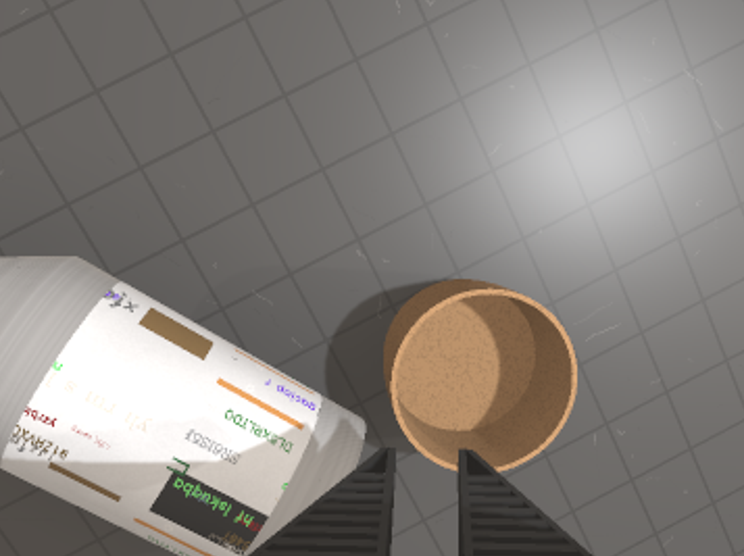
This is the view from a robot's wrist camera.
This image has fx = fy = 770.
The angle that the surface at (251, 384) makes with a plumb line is 26 deg.
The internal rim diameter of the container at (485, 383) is 0.052 metres.
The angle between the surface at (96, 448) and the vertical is 84 deg.
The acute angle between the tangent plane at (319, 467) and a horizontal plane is 38 deg.
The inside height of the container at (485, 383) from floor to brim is 0.033 metres.
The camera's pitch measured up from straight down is 8 deg.
